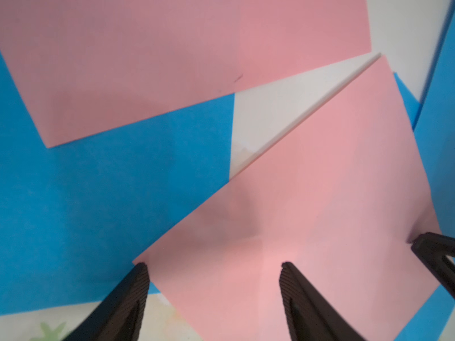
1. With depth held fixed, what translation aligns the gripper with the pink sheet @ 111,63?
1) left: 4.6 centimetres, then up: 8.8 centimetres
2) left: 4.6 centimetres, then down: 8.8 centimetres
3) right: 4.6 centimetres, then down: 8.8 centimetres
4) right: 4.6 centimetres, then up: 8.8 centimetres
1
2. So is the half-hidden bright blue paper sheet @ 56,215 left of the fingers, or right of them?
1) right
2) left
2
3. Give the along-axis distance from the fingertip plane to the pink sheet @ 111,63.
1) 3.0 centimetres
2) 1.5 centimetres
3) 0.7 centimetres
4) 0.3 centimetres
1
